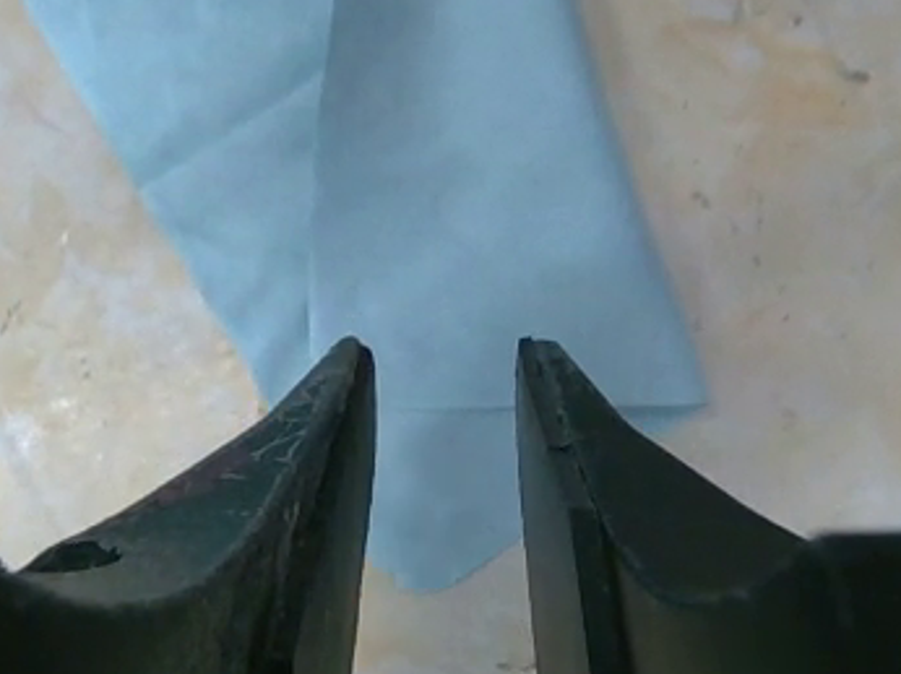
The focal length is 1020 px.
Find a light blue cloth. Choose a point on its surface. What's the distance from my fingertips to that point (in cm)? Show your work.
Where the fingertips would meet: at (450, 360), depth ≈ 14.9 cm
Light blue cloth: at (311, 24), depth ≈ 18.5 cm
Ahead = object depth - fingertip depth = 18.5 - 14.9 = 3.6 cm
Right of the fingertips ≈ -2.6 cm
Down from the fingertips ≈ -5.6 cm
Total distance = sqrt(ahead^2 + right^2 + down^2) = sqrt(3.6^2 + (-2.6)^2 + (-5.6)^2) = 7.1 cm
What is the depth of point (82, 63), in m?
0.183
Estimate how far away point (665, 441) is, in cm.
18.0
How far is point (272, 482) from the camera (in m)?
0.091
